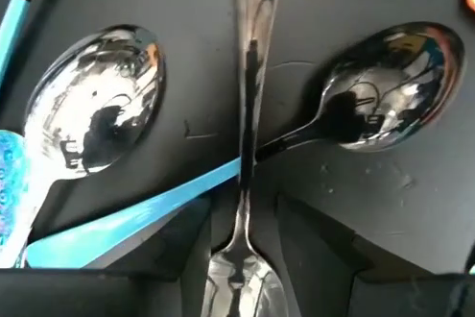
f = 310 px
> left or right of the gripper, the thin spoon at (93, 104)?
left
> Is the iridescent spoon at (4, 162) to the gripper's left or to its right?
left
> wrist camera: gripper needs up or down to point at the thin spoon at (93, 104)?
up
